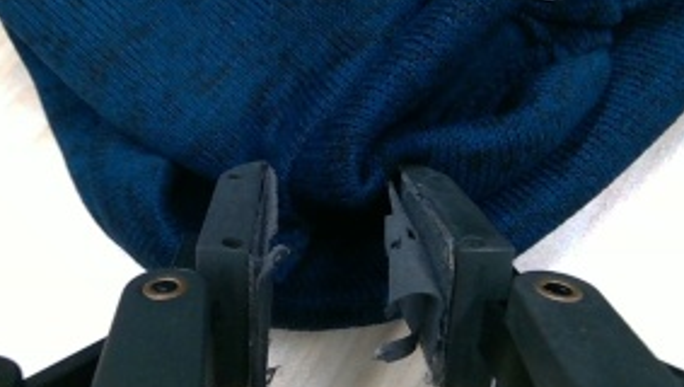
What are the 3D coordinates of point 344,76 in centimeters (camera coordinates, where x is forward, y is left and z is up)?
(13.0, 0.0, 2.9)

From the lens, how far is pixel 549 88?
4.54 inches

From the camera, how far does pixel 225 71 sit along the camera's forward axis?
0.132 meters

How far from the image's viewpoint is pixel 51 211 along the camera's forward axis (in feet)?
0.458

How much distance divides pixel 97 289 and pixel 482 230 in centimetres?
10.0

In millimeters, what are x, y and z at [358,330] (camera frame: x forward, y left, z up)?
(109, -3, -28)

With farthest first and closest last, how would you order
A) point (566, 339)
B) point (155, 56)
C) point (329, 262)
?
1. point (155, 56)
2. point (329, 262)
3. point (566, 339)

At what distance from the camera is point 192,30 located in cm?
13.4

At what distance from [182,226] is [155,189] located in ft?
0.034

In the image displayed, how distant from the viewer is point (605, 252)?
0.127 m

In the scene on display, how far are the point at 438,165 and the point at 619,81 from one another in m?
0.046

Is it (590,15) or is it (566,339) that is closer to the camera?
(566,339)

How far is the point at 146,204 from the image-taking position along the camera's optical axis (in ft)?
0.362

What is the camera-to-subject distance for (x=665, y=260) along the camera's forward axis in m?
0.125

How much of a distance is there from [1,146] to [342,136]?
0.366ft

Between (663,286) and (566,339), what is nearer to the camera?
(566,339)

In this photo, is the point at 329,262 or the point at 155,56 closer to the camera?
the point at 329,262

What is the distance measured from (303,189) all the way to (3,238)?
91 mm

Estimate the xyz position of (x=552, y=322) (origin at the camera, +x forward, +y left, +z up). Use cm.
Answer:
(6.6, -2.5, -1.6)

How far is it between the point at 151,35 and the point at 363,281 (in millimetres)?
85

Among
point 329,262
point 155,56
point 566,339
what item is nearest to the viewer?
point 566,339

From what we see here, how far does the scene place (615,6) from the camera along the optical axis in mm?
122

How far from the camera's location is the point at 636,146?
0.378 feet
